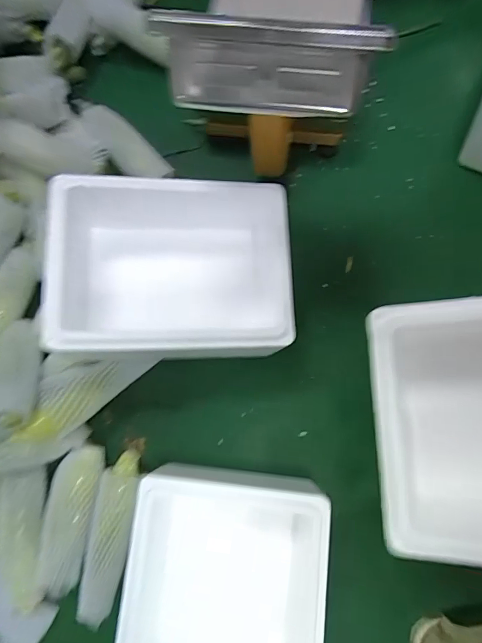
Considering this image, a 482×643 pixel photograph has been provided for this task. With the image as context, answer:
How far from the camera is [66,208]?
1.941 ft

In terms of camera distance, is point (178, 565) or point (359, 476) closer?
point (178, 565)

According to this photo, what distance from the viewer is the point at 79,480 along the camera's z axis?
0.643 meters

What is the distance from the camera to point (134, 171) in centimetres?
76.5

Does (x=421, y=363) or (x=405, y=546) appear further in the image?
(x=421, y=363)

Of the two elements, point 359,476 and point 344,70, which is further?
point 359,476

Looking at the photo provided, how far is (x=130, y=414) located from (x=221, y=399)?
161 mm

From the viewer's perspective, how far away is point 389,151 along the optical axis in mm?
797

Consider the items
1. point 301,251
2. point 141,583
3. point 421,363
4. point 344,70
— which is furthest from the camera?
point 301,251

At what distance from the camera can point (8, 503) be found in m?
0.628

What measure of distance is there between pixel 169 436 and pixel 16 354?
29.1 cm

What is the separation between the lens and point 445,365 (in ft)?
1.712

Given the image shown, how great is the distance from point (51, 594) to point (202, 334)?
47.9cm

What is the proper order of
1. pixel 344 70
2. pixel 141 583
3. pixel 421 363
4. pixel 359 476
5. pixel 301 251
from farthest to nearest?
pixel 301 251, pixel 359 476, pixel 141 583, pixel 421 363, pixel 344 70

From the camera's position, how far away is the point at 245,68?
404 millimetres

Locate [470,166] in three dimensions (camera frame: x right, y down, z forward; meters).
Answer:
(0.436, -0.294, 0.762)

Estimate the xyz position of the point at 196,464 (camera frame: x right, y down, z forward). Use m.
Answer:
(-0.075, 0.242, 0.678)

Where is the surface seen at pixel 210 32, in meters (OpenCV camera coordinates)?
(-0.029, -0.276, 0.383)

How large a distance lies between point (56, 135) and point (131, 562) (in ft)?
2.425

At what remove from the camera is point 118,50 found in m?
0.860

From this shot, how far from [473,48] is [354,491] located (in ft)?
2.991

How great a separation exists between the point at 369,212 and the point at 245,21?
1.579 ft

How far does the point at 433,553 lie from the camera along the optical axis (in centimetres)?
40.5
